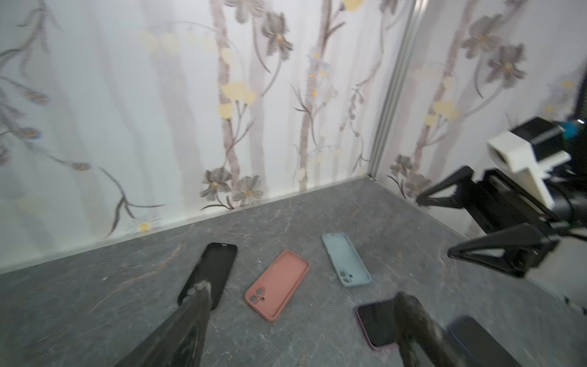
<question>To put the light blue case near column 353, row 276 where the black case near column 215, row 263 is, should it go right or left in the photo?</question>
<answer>Left</answer>
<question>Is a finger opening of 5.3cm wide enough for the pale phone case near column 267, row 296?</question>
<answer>No</answer>
